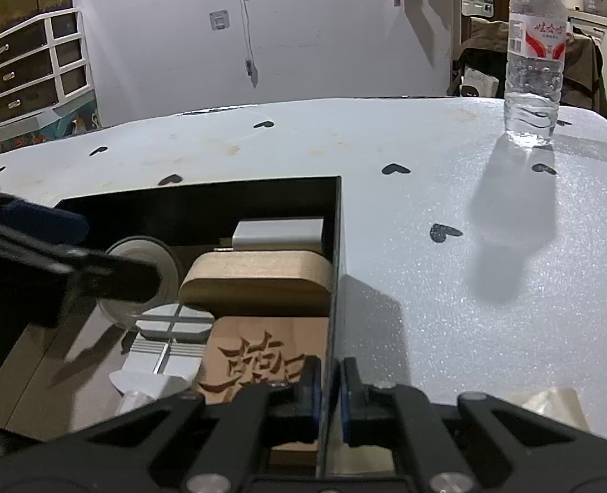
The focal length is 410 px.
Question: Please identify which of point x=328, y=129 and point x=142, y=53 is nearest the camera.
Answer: Point x=328, y=129 is closer to the camera.

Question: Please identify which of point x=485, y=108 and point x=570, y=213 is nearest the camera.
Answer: Point x=570, y=213 is closer to the camera.

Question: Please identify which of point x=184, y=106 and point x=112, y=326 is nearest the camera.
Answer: Point x=112, y=326 is closer to the camera.

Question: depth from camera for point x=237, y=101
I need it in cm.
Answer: Approximately 118.3cm.

